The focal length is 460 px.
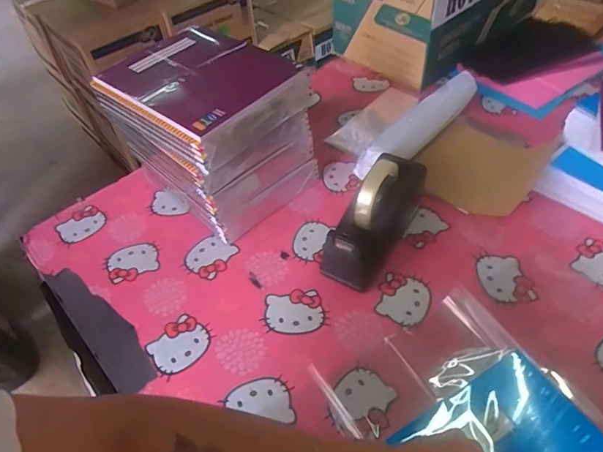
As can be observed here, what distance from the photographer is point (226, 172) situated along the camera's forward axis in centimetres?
66.2

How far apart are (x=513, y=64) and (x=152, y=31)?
57.72 inches

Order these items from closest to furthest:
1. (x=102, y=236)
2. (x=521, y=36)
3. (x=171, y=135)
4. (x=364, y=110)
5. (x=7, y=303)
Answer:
(x=171, y=135)
(x=102, y=236)
(x=364, y=110)
(x=521, y=36)
(x=7, y=303)

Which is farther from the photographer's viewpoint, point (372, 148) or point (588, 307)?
point (372, 148)

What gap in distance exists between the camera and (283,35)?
7.642 ft

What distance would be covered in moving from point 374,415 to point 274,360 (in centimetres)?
14.3

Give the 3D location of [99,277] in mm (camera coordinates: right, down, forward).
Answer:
(-322, 82, 721)

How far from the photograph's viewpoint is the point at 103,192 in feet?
2.803

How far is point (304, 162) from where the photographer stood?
0.785m

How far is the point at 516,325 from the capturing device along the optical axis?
617 millimetres

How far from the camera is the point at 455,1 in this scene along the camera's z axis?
0.919 m

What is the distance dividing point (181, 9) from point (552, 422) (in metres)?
2.112

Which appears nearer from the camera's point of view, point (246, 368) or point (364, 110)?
point (246, 368)

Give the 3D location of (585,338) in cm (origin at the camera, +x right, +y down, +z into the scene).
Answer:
(36.9, 14.6, 59.9)

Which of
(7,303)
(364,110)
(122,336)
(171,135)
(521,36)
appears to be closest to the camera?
(171,135)

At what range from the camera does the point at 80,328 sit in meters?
0.656

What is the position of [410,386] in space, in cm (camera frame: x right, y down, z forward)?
(13.4, 19.9, 56.7)

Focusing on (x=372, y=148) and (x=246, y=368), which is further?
(x=372, y=148)

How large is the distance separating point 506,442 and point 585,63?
92.0 cm

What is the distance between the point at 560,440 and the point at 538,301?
21.9 cm

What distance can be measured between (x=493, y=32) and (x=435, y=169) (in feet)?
1.607

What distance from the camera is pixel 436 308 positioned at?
643 millimetres

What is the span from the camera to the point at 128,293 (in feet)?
2.285
